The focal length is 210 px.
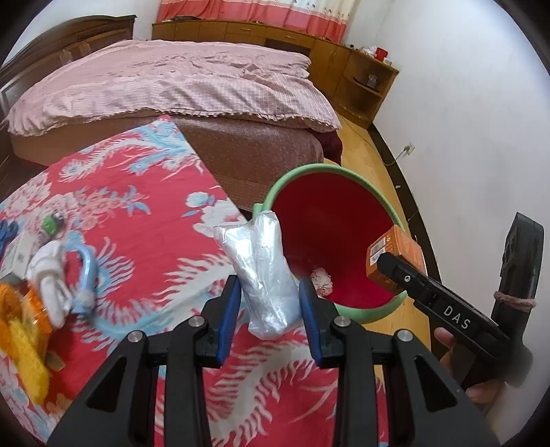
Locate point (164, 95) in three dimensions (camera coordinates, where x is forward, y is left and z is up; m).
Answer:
(0.508, 0.340, 0.418)

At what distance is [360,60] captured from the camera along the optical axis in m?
1.624

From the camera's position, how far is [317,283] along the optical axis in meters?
0.443

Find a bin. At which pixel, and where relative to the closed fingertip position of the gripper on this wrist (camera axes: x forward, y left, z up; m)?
[388, 308], offset (0.082, -0.139, -0.061)

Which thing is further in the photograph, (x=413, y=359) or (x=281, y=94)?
(x=281, y=94)

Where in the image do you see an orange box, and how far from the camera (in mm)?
[397, 251], 161 mm

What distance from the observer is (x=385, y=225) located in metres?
0.335

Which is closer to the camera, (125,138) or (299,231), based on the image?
(125,138)

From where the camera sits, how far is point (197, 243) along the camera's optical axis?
0.624 ft

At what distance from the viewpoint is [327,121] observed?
55.0 centimetres

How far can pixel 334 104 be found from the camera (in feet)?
6.746

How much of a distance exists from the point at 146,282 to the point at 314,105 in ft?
2.049

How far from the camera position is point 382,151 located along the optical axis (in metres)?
1.644

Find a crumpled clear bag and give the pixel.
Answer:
(263, 272)

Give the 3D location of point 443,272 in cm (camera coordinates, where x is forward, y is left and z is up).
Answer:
(82.5, -90.4, -23.6)

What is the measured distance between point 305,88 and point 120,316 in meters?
0.746

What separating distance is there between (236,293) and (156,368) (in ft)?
0.187

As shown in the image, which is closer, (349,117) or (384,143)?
(384,143)

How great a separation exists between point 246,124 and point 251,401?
596 millimetres

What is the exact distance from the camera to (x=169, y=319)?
0.144m

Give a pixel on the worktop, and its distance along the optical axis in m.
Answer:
(138, 213), 0.193 m
